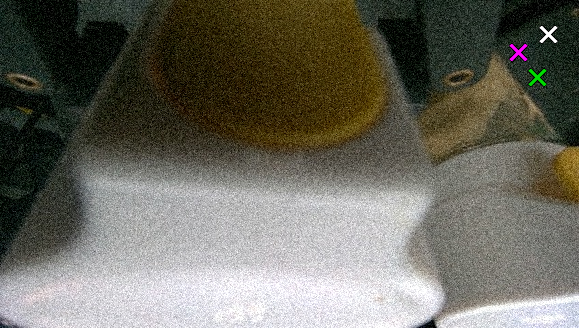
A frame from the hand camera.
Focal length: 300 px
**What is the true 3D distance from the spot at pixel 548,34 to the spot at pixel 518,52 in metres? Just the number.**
0.029

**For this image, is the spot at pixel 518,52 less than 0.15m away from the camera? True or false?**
false

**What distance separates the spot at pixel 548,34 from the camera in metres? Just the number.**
0.334

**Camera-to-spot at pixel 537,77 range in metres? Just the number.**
0.377

